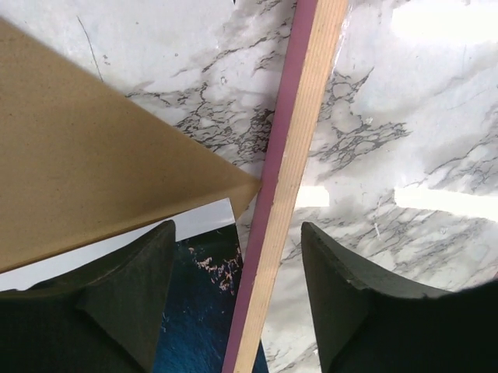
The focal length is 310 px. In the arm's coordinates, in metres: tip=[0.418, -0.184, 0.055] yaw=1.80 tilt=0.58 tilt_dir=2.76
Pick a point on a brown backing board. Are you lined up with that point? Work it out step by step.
Brown backing board: pixel (94, 169)
Going straight down, the gripper lands at: (220, 202)
Offset right in the image ≈ -0.061 m
Offset up in the image ≈ 0.028 m
Image right, in the arm's axes = (cos(yaw), sin(yaw)) = (cos(1.80), sin(1.80)) = (-0.227, 0.974)
Image up, in the arm's axes = (-sin(yaw), cos(yaw)) = (-0.974, -0.227)
Move = offset right × image right + offset up × image up = -0.061 × (-0.227, 0.974) + 0.028 × (-0.974, -0.227) = (-0.013, -0.066) m
Goal = tip + move = (0.418, -0.184) + (-0.013, -0.066) = (0.405, -0.250) m
Length of the move = √((-0.013)² + (-0.066)²) = 0.067 m
Lined up (within 0.02 m)? 0.067 ≥ 0.02, so no
